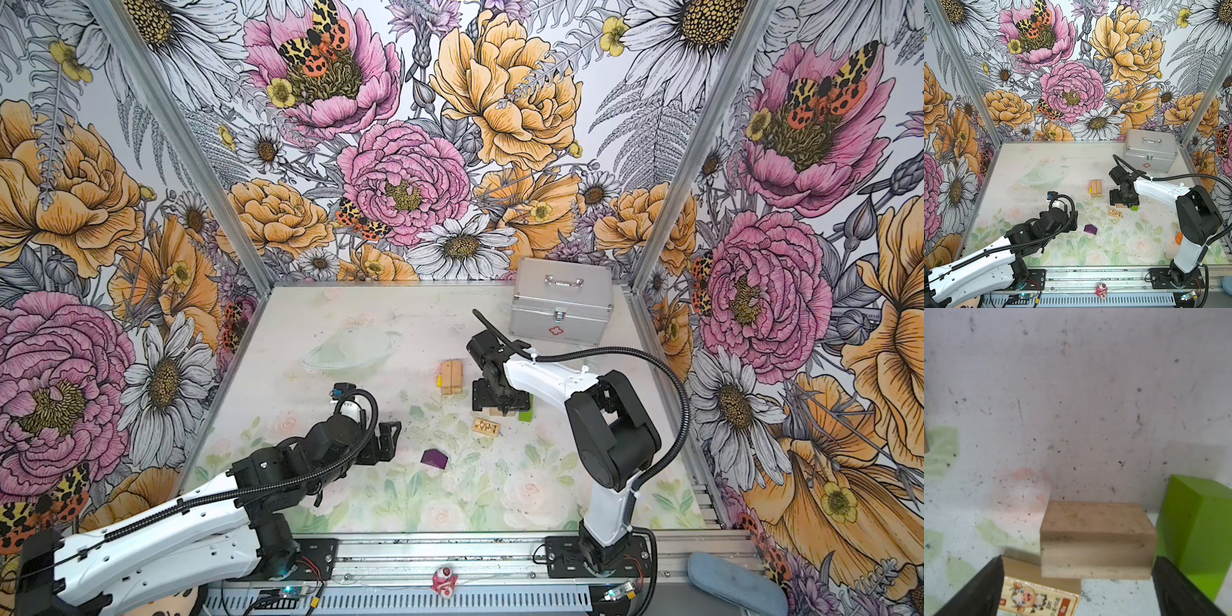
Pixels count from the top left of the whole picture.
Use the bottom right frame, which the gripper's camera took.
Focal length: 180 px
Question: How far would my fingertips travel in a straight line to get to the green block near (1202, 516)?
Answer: about 6.9 centimetres

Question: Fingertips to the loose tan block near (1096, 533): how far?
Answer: about 2.0 centimetres

